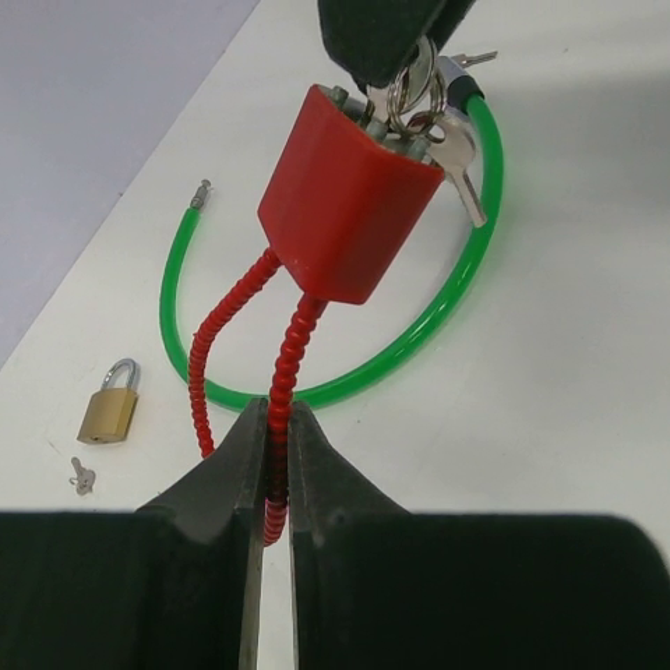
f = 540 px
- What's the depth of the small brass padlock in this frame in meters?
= 0.413
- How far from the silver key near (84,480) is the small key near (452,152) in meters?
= 0.395
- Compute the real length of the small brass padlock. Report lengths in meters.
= 0.073
